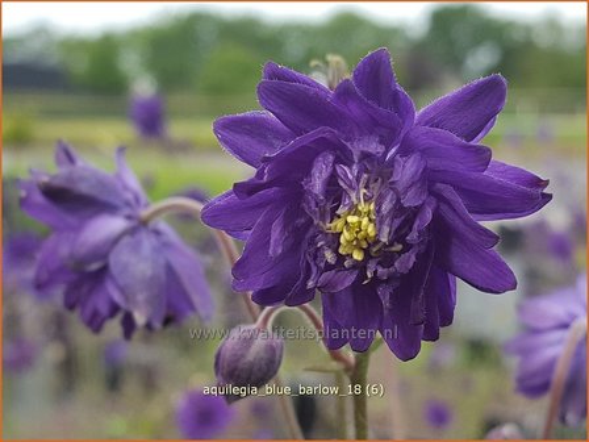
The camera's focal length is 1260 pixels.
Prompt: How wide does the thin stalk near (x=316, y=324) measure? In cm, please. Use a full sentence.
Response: From the image, the width of the thin stalk near (x=316, y=324) is estimated at 0.2 cm.

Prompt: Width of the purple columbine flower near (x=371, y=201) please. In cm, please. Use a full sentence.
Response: Edge to edge, the purple columbine flower near (x=371, y=201) spans 4.4 cm.

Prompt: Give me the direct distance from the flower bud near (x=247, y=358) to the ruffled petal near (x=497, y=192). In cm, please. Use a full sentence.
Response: As the crow flies, the flower bud near (x=247, y=358) to the ruffled petal near (x=497, y=192) is 5.1 cm.

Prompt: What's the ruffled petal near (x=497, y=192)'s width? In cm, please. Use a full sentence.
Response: In reality, the ruffled petal near (x=497, y=192) is 0.8 cm wide.

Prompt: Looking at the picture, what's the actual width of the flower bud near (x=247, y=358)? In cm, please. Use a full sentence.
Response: To fit around the flower bud near (x=247, y=358), the fingers should spread 1.0 cm.

